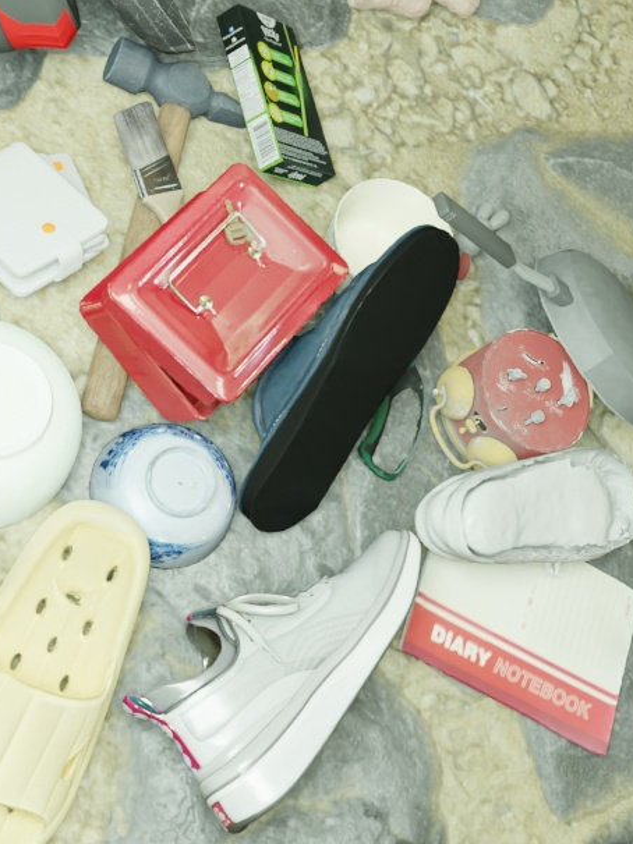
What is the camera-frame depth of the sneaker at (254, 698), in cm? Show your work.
Opposite edges: (415, 534), (206, 801)
Real span across the line of sight ~ 24.5 cm
Span in the image = sqrt((415 - 206)**2 + (801 - 534)**2) = 339 px
Focal length ~ 1280 px
Distance from the camera = focal length * real span / span in the image = 1280 * 24.5 / 339 = 92.5 cm
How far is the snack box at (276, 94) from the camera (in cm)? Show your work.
Opposite edges: (248, 7), (300, 182)
Real span across the line of sight ~ 15.8 cm
Span in the image = sqrt((300 - 248)**2 + (182 - 7)**2) = 183 px
Distance from the camera = focal length * real span / span in the image = 1280 * 15.8 / 183 = 110.5 cm
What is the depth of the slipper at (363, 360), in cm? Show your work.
Opposite edges: (433, 226), (242, 512)
Real span across the line of sight ~ 26.2 cm
Span in the image = sqrt((433 - 242)**2 + (512 - 226)**2) = 344 px
Distance from the camera = focal length * real span / span in the image = 1280 * 26.2 / 344 = 97.5 cm
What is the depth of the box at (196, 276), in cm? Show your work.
Opposite edges: (132, 380), (305, 222)
Real span across the line of sight ~ 17.6 cm
Span in the image = sqrt((305 - 132)**2 + (380 - 222)**2) = 234 px
Distance from the camera = focal length * real span / span in the image = 1280 * 17.6 / 234 = 96.3 cm
